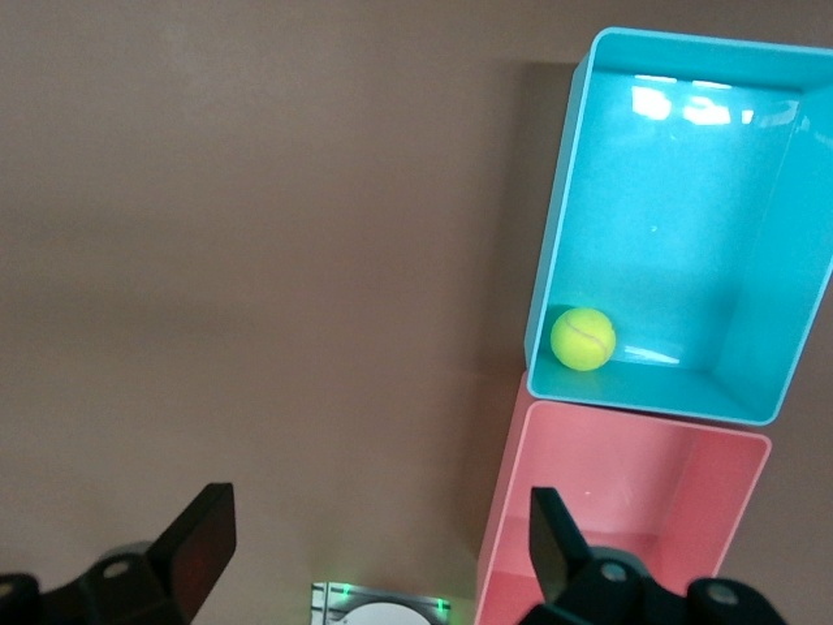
In this photo, which way must the pink bin near [652, 487] travel vertically to reach the blue bin near [690, 222]: up or down?
Options: down | up
up
Considering the gripper fingers open to 4 centimeters, is the ball narrow enough to fit between them?
Options: No | Yes
No
Which way, up or down in the image, would the pink bin near [652, 487] have to slide to end up at the ball?
Options: down | up
up
Right or left: which way would the blue bin near [690, 222] need to move to be horizontally centred in the frame?
Options: right | left
left
